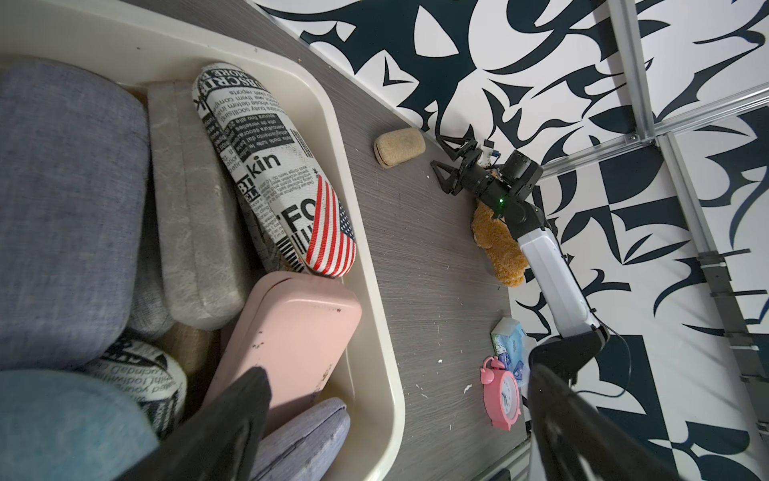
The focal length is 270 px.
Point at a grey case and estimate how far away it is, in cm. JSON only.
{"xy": [196, 249], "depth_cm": 15.7}
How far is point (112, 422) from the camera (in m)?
0.107
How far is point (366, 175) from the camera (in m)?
0.506
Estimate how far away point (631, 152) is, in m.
0.749
